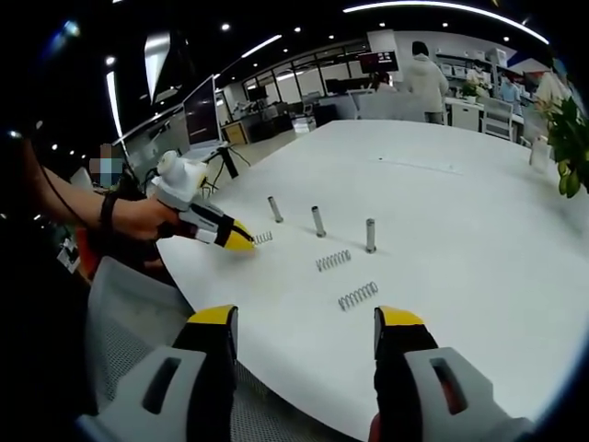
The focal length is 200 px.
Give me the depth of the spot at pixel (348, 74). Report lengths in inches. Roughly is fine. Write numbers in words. one hundred sixty-seven inches
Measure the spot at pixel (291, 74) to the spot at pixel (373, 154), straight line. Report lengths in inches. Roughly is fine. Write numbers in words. two hundred thirty-seven inches
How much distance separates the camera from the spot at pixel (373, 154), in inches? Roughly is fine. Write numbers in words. twenty-two inches
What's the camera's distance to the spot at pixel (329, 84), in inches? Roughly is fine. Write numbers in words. one hundred sixty-four inches
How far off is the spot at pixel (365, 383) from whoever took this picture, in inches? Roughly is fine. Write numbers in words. six inches
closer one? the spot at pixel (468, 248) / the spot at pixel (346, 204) the spot at pixel (468, 248)
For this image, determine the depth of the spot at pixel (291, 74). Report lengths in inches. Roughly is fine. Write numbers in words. one hundred eighty-two inches
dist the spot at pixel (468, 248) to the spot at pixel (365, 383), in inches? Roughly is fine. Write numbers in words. ten inches
